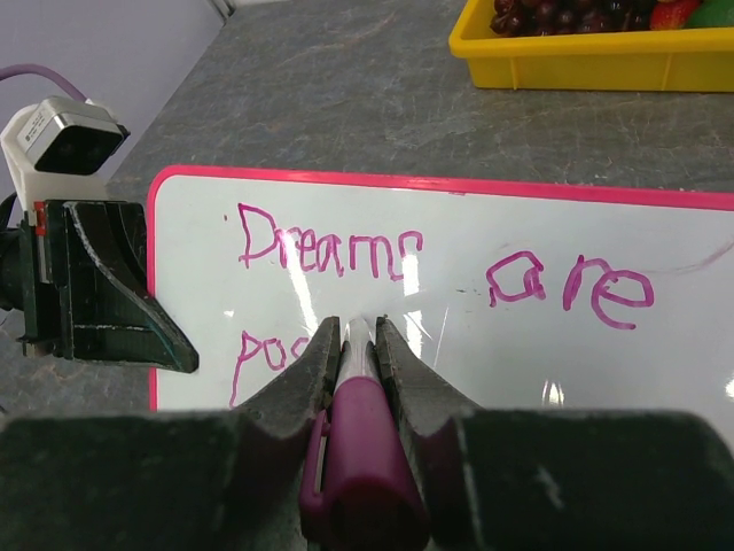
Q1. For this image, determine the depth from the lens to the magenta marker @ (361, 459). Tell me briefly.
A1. I'd estimate 2.7 in.

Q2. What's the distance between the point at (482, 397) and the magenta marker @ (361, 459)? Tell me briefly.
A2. approx 5.6 in

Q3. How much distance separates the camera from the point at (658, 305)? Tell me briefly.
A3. 6.2 in, roughly.

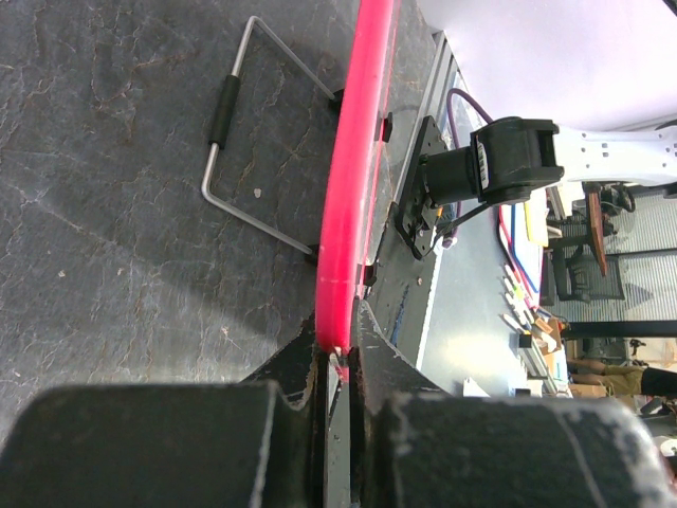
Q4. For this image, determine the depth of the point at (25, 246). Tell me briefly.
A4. I'd estimate 7.0 in.

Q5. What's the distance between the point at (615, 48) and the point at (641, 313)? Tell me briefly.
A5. approx 163.5 in

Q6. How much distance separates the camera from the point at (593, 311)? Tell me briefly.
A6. 158.9 in, roughly.

